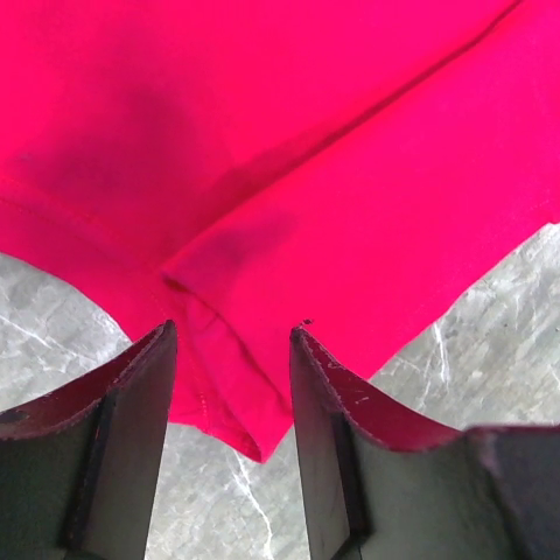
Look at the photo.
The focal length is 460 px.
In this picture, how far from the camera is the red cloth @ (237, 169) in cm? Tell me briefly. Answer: That's 18 centimeters.
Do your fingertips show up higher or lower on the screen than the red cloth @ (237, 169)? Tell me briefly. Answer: The fingertips are lower in the picture.
